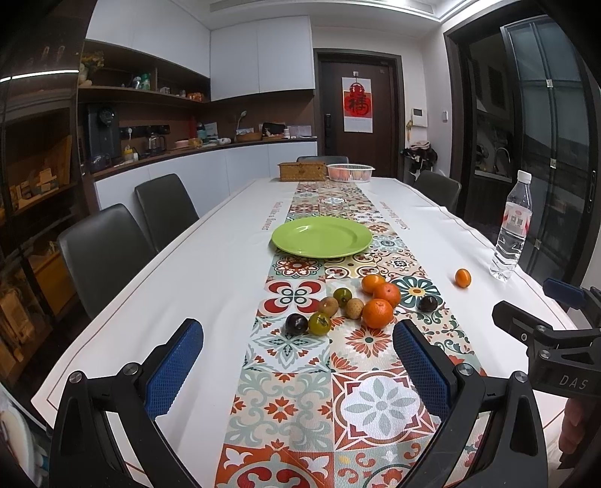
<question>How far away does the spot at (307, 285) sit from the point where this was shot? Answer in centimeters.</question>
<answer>Approximately 36.7 centimetres.</answer>
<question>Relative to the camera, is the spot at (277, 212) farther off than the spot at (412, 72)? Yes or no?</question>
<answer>No</answer>
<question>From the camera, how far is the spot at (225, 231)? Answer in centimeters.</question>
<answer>Depth: 59.7 centimetres.</answer>
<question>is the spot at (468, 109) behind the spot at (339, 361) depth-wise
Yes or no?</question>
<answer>Yes</answer>
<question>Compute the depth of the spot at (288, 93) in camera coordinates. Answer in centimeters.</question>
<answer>It's about 181.3 centimetres away.</answer>
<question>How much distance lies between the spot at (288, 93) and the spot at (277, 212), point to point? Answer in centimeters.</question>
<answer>I get 178.7 centimetres.</answer>
